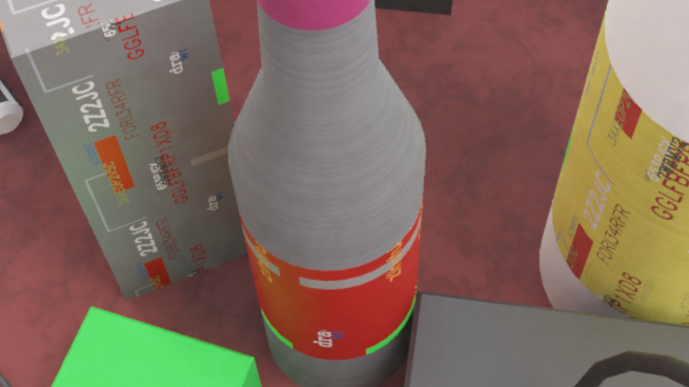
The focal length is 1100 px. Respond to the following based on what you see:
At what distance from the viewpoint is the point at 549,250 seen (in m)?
0.44

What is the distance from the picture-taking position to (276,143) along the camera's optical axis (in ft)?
0.99

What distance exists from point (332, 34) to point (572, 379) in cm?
17.8

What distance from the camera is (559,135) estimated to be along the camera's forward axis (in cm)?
49.6

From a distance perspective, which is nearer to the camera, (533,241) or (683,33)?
(683,33)

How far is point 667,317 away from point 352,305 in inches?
4.75

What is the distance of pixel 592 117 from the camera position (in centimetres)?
35.2

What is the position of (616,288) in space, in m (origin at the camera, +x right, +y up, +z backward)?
(0.099, -0.034, -0.398)

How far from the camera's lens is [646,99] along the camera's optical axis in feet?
1.02

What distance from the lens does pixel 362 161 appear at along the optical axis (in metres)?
0.30

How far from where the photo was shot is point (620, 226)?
0.37 meters

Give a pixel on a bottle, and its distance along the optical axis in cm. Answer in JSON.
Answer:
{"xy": [327, 160], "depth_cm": 30.0}

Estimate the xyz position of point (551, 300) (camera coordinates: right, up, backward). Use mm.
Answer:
(85, -44, -453)

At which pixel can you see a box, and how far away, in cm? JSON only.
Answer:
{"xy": [121, 82], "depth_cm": 34.3}

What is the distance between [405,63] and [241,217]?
194mm

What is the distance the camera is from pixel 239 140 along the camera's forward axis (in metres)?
0.32

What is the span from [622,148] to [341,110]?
0.10 metres
